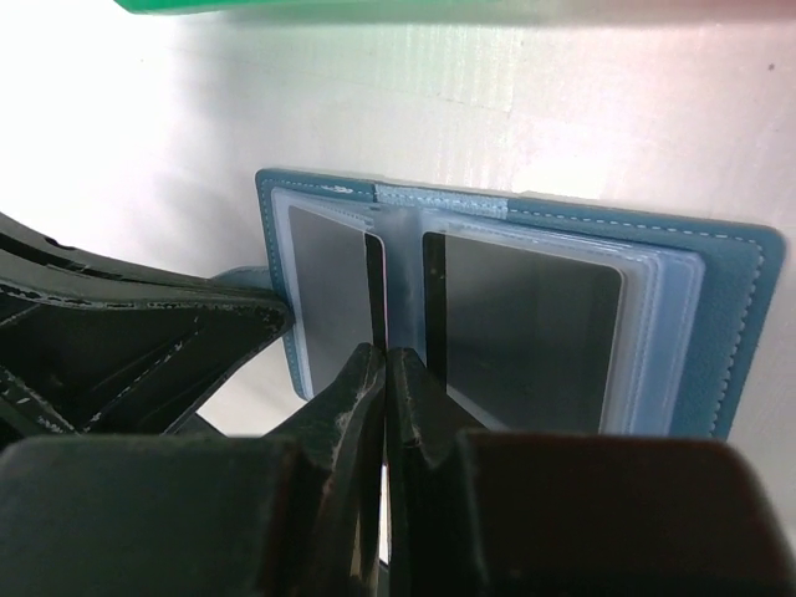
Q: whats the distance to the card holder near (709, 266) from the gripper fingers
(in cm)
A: 8.7 centimeters
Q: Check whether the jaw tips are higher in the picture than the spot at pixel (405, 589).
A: yes
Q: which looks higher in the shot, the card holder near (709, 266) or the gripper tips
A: the card holder near (709, 266)
